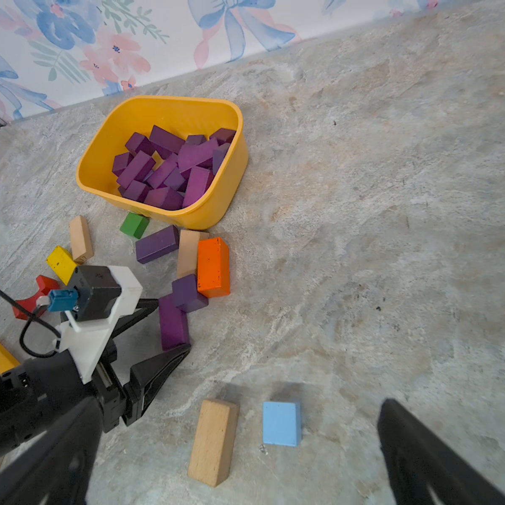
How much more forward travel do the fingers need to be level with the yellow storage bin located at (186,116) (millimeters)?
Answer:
I'd say 410 millimeters.
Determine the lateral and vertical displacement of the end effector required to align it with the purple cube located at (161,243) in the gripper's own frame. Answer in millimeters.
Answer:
The sideways and vertical offset from the gripper's axis to the purple cube located at (161,243) is 122 millimeters to the left and 80 millimeters down.
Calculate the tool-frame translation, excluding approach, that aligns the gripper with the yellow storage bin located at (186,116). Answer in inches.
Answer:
You'd move 3.7 inches to the left and 2.6 inches up.
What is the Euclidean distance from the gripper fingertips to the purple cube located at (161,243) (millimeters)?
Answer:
333 millimeters, roughly.
